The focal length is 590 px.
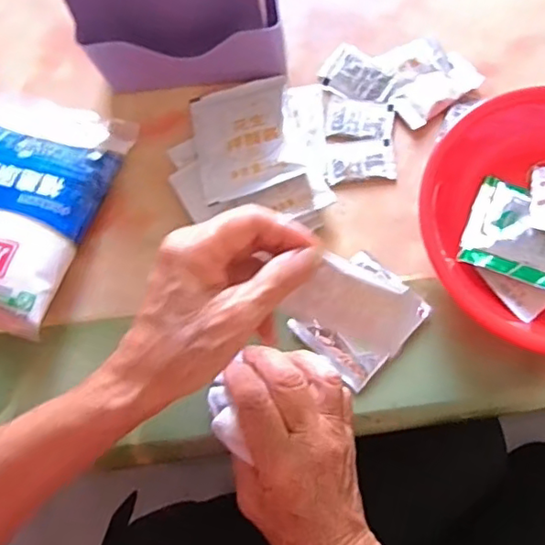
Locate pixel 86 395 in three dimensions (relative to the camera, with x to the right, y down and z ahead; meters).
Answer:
(-0.086, 0.058, 0.300)

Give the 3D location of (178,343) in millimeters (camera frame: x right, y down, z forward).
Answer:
(-43, 33, 293)

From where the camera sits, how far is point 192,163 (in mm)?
452

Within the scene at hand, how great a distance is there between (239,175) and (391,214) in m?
0.115

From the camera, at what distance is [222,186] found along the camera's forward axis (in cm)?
43.0

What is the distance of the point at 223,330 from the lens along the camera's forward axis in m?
0.297

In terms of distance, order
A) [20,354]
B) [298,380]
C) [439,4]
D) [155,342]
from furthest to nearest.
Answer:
1. [439,4]
2. [20,354]
3. [298,380]
4. [155,342]

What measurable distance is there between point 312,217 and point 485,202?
12.7 centimetres

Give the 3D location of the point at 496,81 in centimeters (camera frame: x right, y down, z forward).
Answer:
(18.1, -15.5, 45.2)

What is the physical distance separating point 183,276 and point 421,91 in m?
0.264

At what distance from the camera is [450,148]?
40.6 cm

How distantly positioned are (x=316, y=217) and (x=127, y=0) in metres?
0.198

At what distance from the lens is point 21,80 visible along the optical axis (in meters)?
0.508

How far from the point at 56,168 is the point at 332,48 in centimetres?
22.9

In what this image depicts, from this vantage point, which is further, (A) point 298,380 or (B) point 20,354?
(B) point 20,354

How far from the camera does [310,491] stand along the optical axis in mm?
345

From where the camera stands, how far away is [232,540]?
1.580 feet

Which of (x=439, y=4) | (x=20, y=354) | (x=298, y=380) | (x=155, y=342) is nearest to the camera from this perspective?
(x=155, y=342)

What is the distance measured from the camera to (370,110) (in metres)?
0.454

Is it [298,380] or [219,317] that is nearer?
[219,317]

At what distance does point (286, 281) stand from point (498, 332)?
0.158 meters

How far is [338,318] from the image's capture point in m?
0.334
